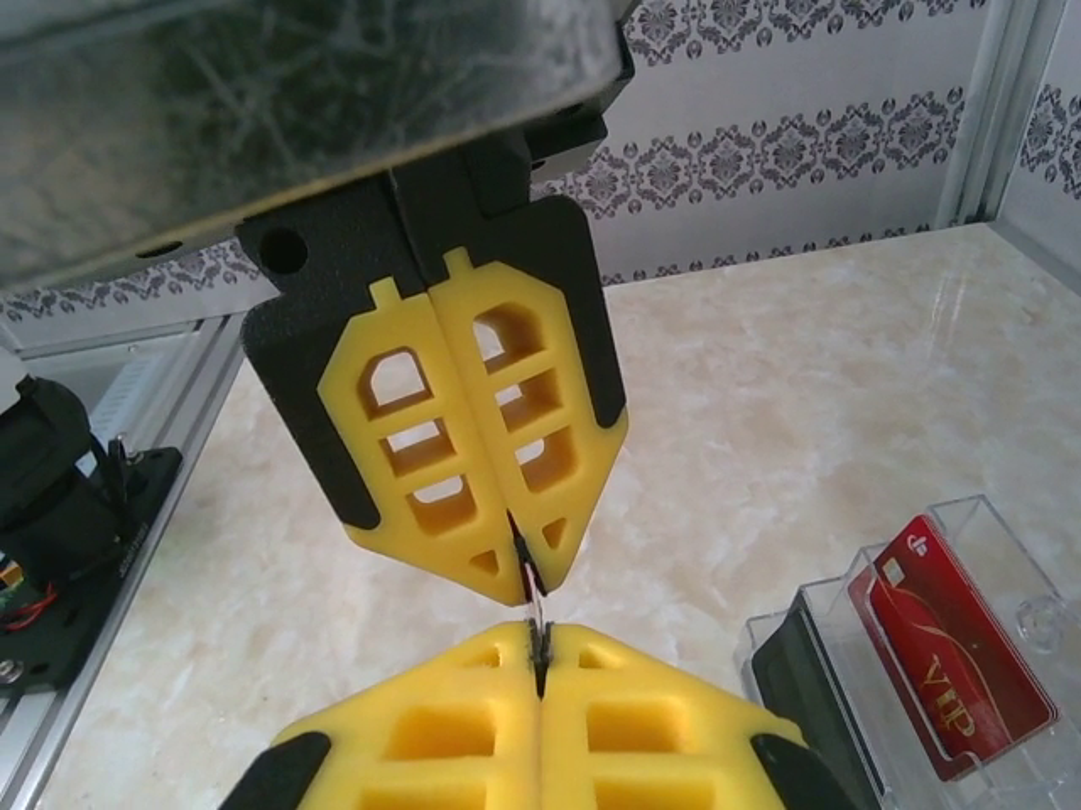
Looking at this picture, how long is the red card (inches)? Use a full sentence.
Answer:
The longest visible dimension of the red card is 3.3 in.
I'd like to know the distance between the red card near <982, 699> and the organizer near <808, 662>. Answer in inches. Use a full sentence.
Answer:
A string stretched from the red card near <982, 699> to the organizer near <808, 662> would measure 2.6 in.
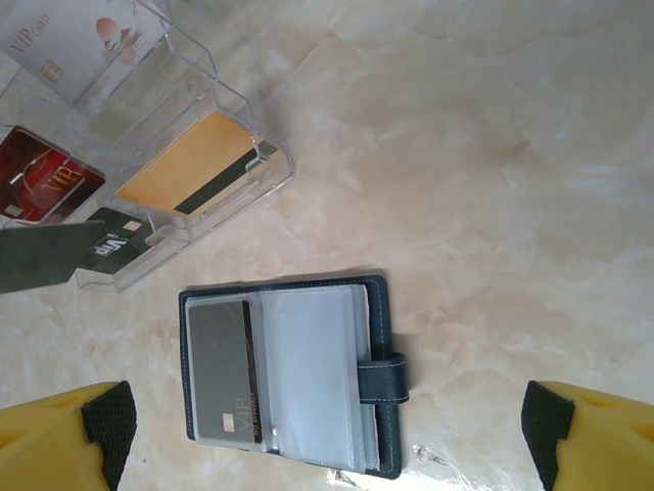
Looking at this picture, how long is the black credit card near <223, 363> (inches)? Use a full sentence.
Answer:
The longest visible dimension of the black credit card near <223, 363> is 3.4 in.
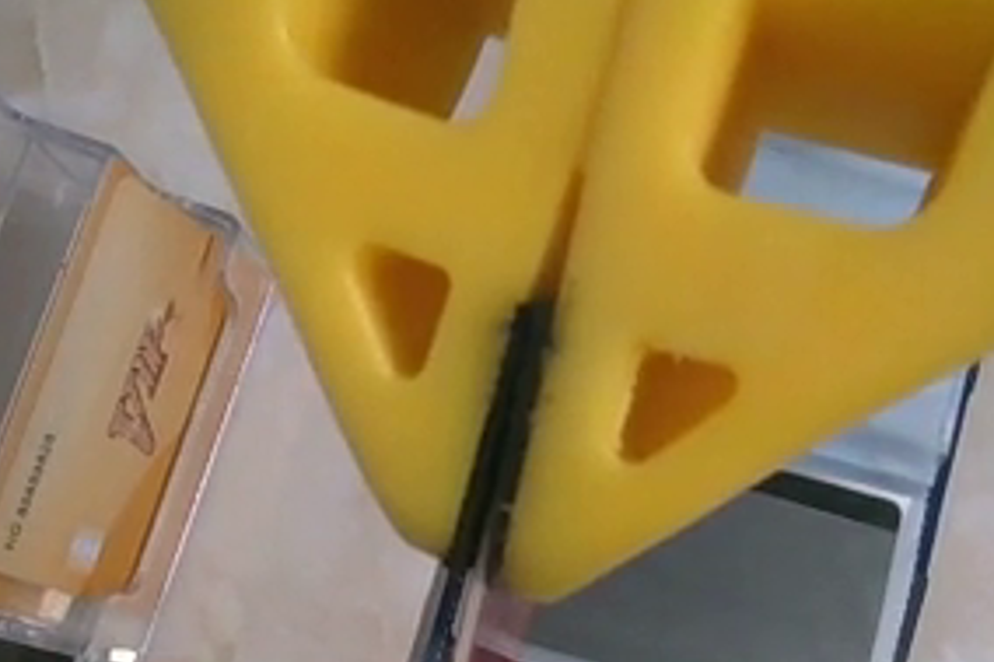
Looking at this picture, how long is the orange-gold card near <134, 316> (inches)? Use a full sentence.
Answer:
The longest visible dimension of the orange-gold card near <134, 316> is 3.6 in.
